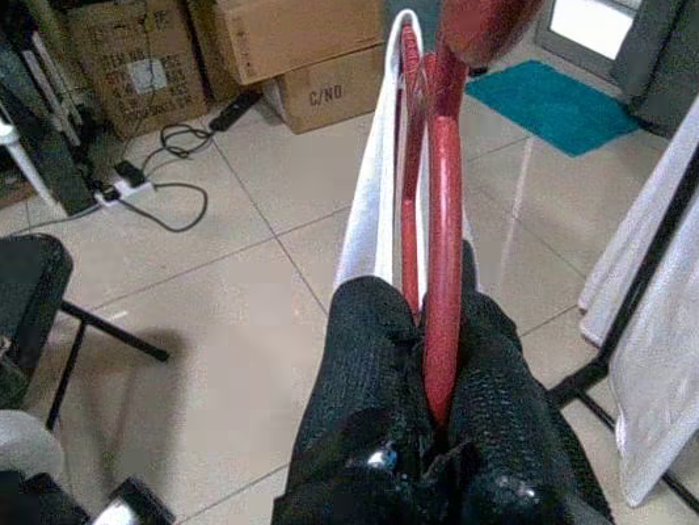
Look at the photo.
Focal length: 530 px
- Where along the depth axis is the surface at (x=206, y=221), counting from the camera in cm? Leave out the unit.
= 135
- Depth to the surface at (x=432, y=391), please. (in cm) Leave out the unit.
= 7
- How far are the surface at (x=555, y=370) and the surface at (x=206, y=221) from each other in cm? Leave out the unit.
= 88
